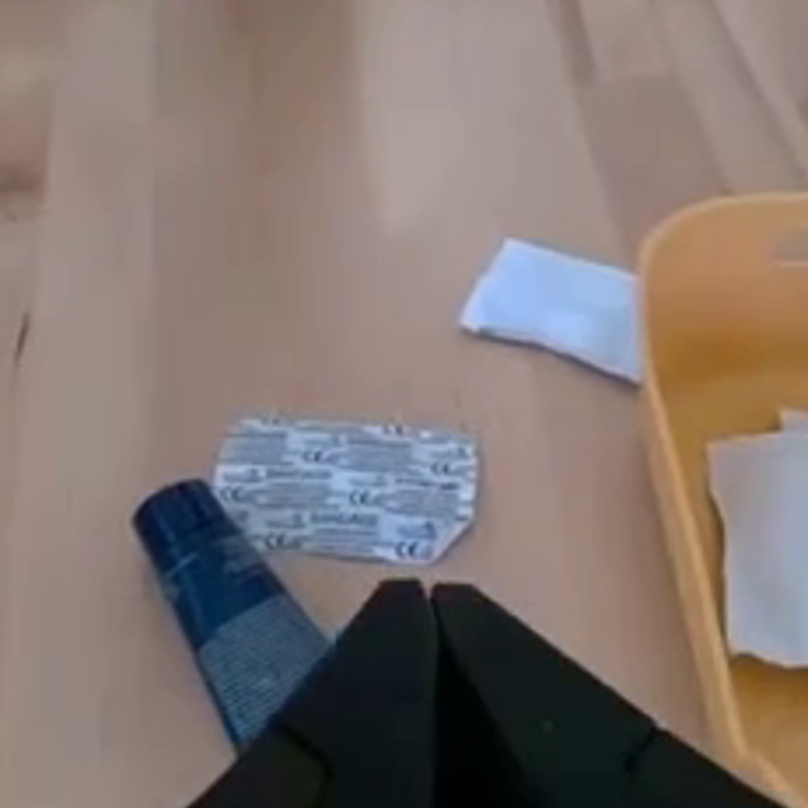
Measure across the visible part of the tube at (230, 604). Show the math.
Real size ≈ 3.4 cm
Edge pixels: (178, 628), (280, 582)
Size in pixels = √((280 − 178)² + (628 − 582)²) = 112 px
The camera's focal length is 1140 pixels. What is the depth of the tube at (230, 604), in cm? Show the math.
Distance from the camera = focal length × real size ÷ size in pixels = 1140 × 3.4 ÷ 112 = 34.6 cm
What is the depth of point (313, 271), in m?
0.454
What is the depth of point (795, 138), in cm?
48.1
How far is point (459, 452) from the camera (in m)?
0.397
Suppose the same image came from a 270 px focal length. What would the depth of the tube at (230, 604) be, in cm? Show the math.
Distance from the camera = focal length × real size ÷ size in pixels = 270 × 3.4 ÷ 112 = 8.2 cm
